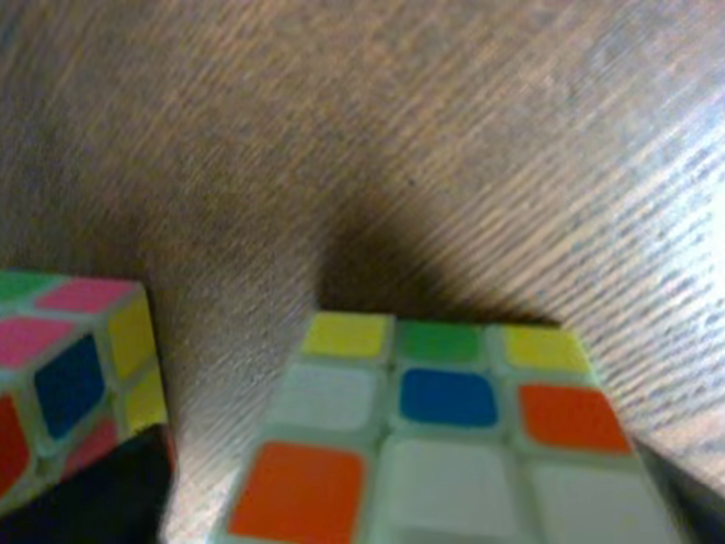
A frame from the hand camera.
- the spot at pixel <564, 478> distance from lens: 2.5 inches.
- spatial distance the spot at pixel <203, 38> to the spot at pixel <373, 73>: 1.3 inches.
- straight-line distance the spot at pixel <308, 64> to the spot at pixel <669, 411>: 4.1 inches.
- line length the spot at pixel <175, 91> to the spot at pixel <564, 478>: 3.7 inches.
- sensor-to-spot at pixel <308, 64> distance: 3.5 inches.
